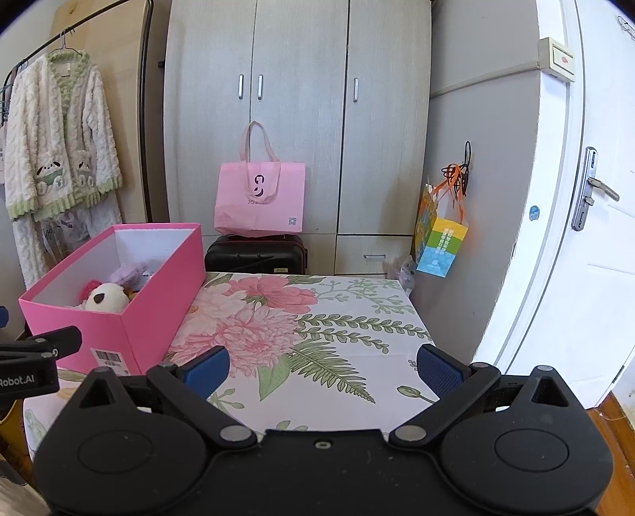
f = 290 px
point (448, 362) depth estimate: 0.101 m
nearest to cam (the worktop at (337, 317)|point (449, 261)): The worktop at (337, 317)
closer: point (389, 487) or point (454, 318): Point (389, 487)
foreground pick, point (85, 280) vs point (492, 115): Point (85, 280)
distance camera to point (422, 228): 0.931 m
